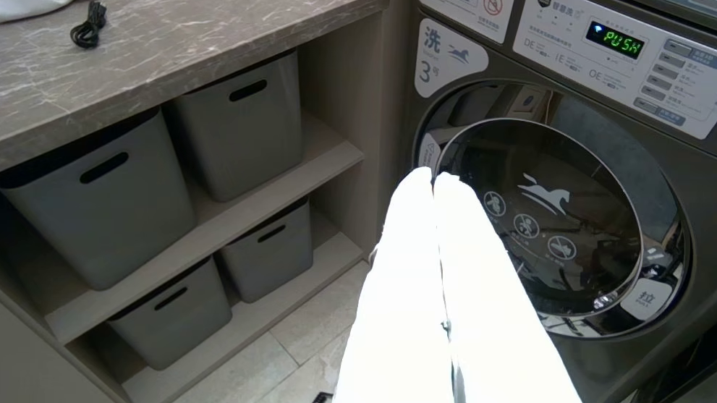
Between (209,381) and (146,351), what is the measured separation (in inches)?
8.02

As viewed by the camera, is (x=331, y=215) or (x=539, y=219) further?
(x=331, y=215)

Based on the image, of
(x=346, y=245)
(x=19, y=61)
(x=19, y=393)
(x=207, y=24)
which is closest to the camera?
(x=19, y=61)

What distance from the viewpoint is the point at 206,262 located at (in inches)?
42.85

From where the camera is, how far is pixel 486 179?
90.1 cm

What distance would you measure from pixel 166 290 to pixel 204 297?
0.13 m

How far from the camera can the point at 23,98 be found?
1.988 feet

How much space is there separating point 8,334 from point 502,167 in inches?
33.86

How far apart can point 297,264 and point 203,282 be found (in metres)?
0.31

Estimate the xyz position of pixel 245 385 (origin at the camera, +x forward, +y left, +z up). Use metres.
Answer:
(1.243, 0.294, -0.480)

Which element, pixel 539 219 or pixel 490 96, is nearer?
pixel 490 96

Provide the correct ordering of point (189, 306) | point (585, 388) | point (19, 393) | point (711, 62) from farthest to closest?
point (189, 306), point (585, 388), point (19, 393), point (711, 62)

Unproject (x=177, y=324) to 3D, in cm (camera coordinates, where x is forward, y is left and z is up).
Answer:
(114.7, 42.9, -29.3)

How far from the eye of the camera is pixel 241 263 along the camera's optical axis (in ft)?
3.92

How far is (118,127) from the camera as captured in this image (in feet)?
2.47

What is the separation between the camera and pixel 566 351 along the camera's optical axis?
38.19 inches

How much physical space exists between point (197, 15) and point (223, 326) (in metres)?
0.84

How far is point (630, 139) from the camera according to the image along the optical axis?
631 mm

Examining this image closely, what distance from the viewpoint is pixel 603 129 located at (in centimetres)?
65.3

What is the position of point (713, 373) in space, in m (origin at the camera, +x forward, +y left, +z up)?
(0.751, -0.600, -0.291)

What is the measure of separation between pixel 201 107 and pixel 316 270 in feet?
2.31

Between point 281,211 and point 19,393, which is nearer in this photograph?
point 19,393

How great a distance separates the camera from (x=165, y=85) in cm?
65.4
